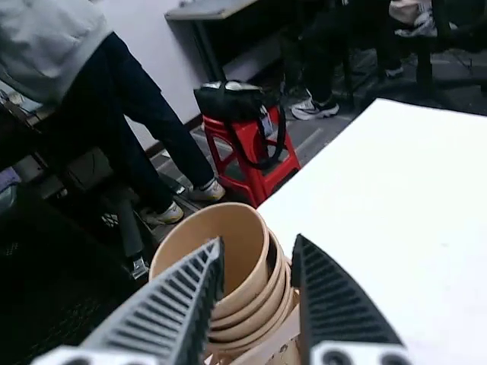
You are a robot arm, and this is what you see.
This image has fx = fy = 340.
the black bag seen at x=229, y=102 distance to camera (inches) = 54.4
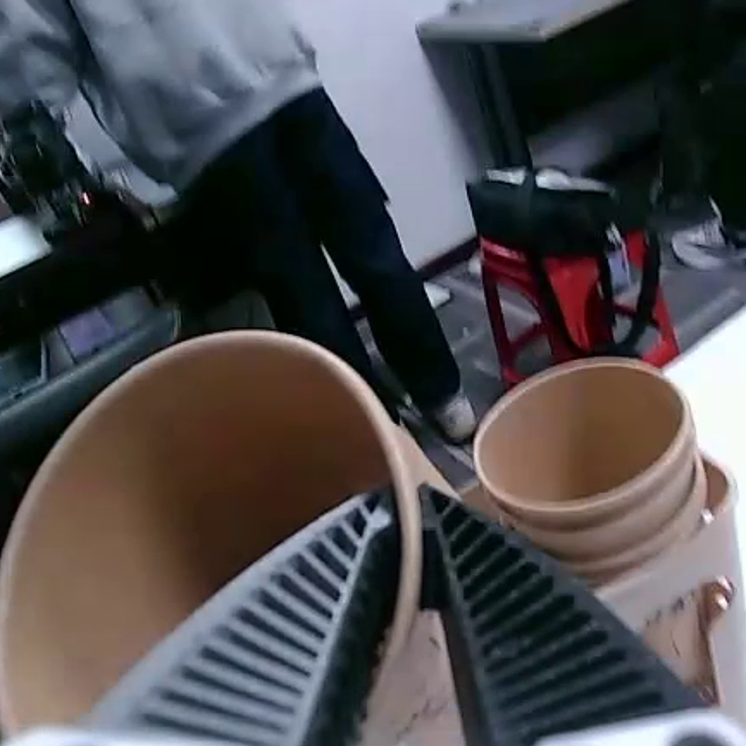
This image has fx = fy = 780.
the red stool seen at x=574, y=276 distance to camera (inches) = 61.5
